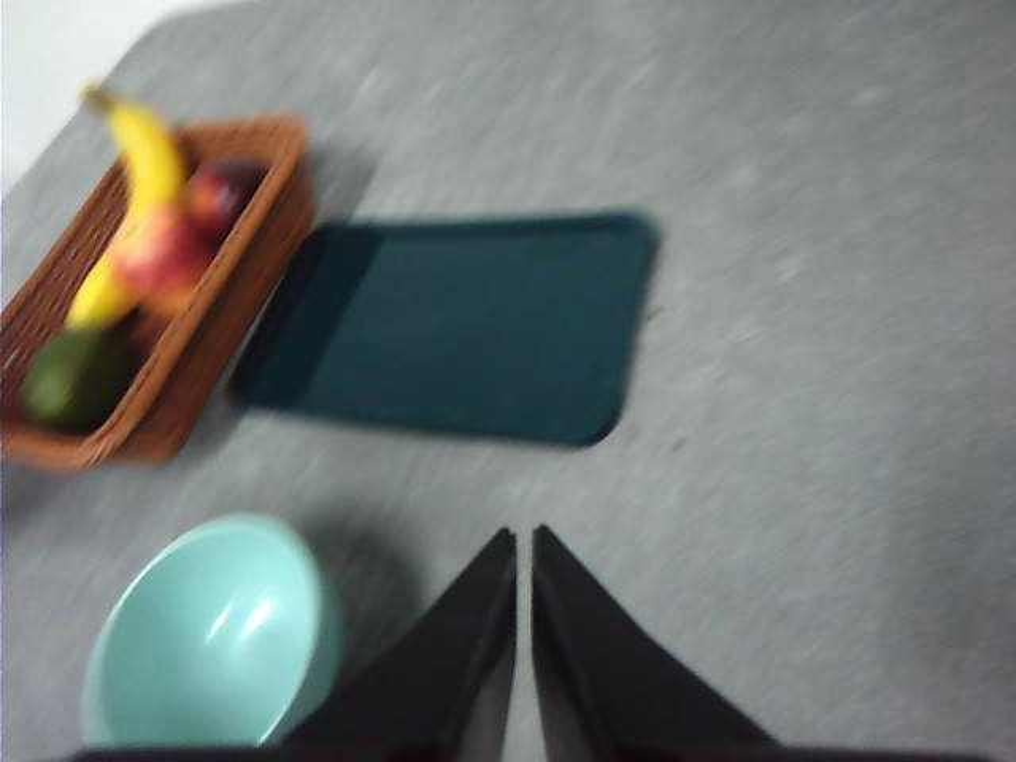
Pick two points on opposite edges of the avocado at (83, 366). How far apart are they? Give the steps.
Real size ≈ 7.3 cm
Edges: (51, 427), (104, 329)
Size in the image = √((104 - 51)² + (427 - 329)²) = 111 px
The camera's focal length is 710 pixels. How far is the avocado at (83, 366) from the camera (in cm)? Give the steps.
Distance from the camera = focal length × real size / size in the image = 710 × 7.3 / 111 = 46.7 cm
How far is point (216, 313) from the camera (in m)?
0.466
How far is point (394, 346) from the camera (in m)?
0.449
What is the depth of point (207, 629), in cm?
37.2
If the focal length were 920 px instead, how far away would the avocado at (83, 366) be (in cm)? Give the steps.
Distance from the camera = focal length × real size / size in the image = 920 × 7.3 / 111 = 60.5 cm
